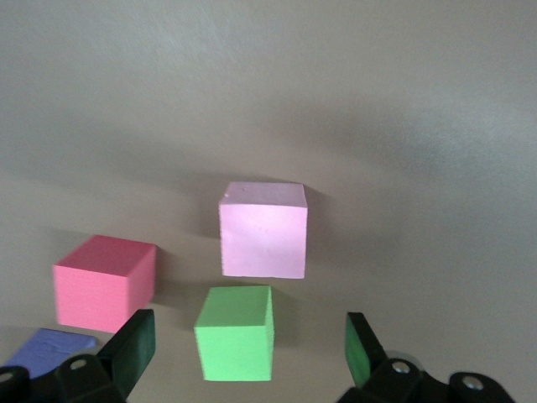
What's the minimum gripper opening that fits around the pink block at [105, 280]? roughly 8.9 cm
Give the 3D distance separating the pink block at [105, 280] and the green block at [233, 329]. roughly 11.3 cm
Where along the depth axis is the purple block at [49, 348], counting from the camera? roughly 33.8 cm
